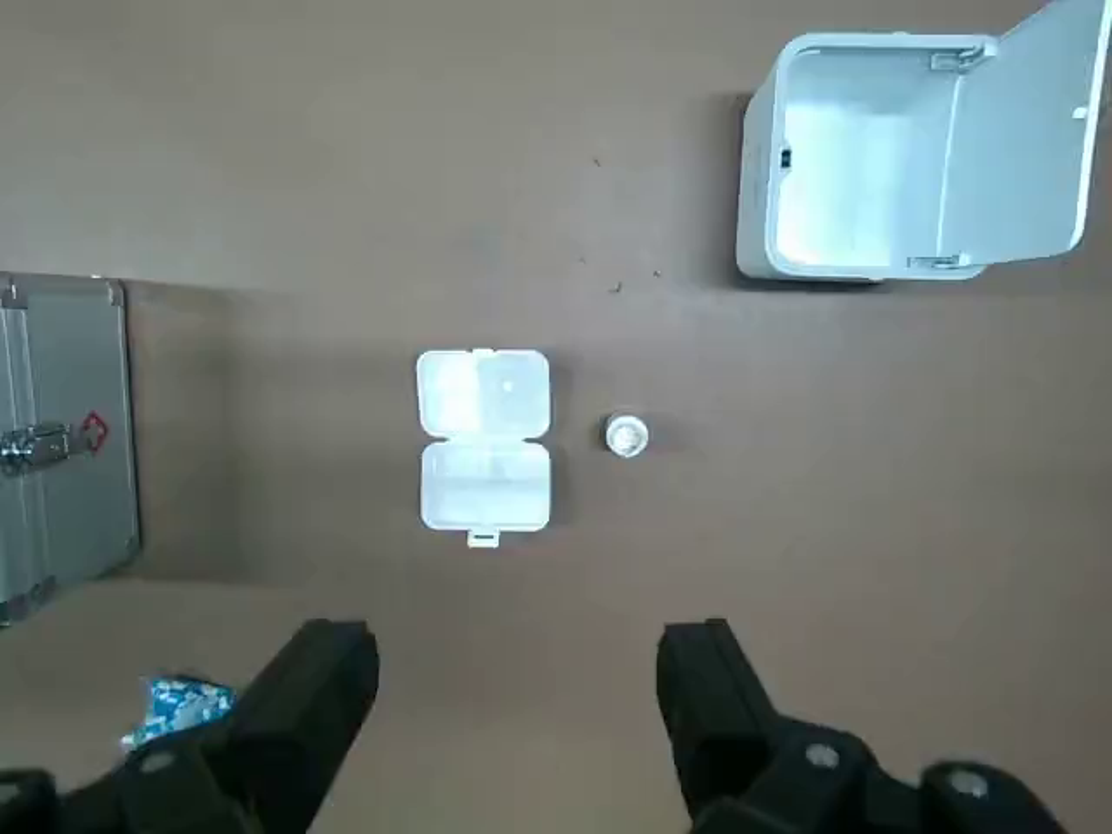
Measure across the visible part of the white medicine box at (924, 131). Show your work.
True span: about 14.9 cm
Edges: (924, 35), (924, 277)
Apparent span = 277 - 35 = 242 px
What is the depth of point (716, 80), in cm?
53.0
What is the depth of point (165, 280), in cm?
57.3
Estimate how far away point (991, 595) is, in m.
0.592
